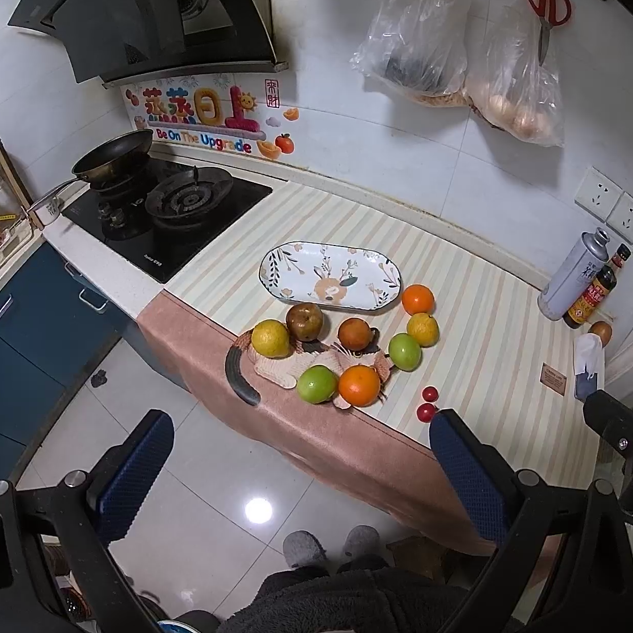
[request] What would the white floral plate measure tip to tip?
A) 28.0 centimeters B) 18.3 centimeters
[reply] A) 28.0 centimeters
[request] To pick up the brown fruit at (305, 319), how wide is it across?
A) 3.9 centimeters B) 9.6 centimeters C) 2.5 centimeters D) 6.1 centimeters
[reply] D) 6.1 centimeters
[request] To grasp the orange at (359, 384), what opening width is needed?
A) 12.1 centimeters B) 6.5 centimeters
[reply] B) 6.5 centimeters
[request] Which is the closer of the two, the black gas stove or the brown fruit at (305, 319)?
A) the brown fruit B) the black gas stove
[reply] A) the brown fruit
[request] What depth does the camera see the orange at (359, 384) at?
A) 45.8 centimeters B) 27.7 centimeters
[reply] A) 45.8 centimeters
